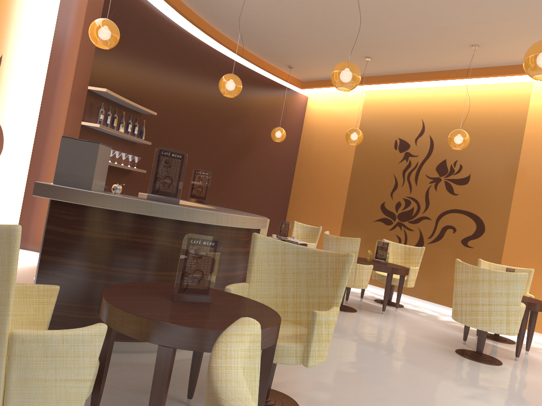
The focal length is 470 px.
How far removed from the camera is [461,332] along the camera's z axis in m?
6.36

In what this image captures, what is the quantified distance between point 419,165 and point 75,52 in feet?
19.4

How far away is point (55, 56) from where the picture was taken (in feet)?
21.7

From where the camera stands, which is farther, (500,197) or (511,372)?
(500,197)

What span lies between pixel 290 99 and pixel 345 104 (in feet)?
3.96

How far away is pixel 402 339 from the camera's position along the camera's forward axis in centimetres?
533

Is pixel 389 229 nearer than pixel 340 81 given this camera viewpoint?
No

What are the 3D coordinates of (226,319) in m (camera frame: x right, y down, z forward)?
(-0.20, 0.52, 2.11)

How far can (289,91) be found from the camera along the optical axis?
33.2 feet

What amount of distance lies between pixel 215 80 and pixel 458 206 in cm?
477

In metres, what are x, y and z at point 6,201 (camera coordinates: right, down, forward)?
(-3.28, -0.02, 5.82)

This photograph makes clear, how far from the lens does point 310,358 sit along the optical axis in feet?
8.74

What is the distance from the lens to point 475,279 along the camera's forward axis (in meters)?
4.89

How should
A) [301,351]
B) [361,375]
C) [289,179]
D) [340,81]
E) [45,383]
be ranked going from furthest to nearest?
[289,179] > [340,81] > [361,375] > [301,351] > [45,383]

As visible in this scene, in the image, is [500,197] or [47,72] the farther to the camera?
[500,197]

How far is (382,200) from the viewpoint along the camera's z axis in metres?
8.91

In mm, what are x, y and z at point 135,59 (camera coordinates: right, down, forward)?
(-1921, -2042, 6669)

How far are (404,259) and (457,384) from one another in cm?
401

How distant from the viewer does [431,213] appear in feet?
26.9

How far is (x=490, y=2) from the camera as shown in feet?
17.8

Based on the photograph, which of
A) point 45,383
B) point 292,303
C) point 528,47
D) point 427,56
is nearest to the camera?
point 45,383

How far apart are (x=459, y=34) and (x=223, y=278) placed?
4.91 metres

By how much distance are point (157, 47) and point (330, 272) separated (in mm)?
5320
